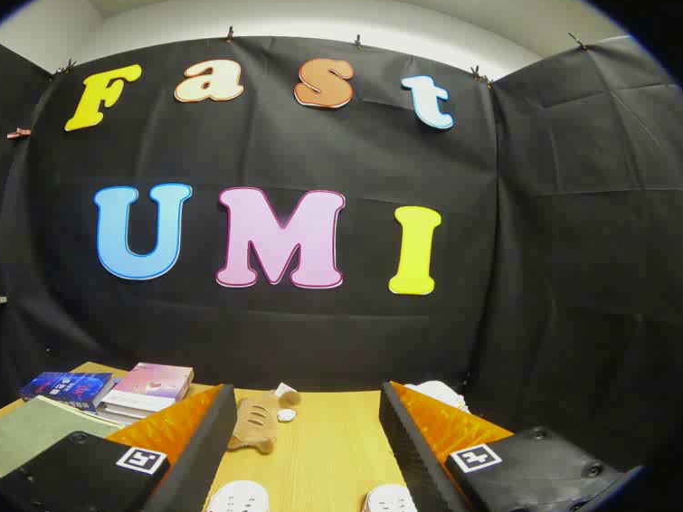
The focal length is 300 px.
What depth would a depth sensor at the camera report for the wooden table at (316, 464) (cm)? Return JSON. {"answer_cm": 41.5}
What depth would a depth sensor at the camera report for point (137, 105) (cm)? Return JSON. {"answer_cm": 68.6}
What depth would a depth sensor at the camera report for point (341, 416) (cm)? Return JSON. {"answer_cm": 60.4}
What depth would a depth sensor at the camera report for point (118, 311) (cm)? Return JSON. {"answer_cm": 70.2}
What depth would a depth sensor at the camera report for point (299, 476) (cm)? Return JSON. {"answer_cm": 37.5}
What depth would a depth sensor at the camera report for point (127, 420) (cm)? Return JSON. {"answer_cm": 38.0}
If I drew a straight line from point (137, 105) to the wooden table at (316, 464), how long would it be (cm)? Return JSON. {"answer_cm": 122.8}
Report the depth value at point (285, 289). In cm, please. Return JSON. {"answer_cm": 80.3}
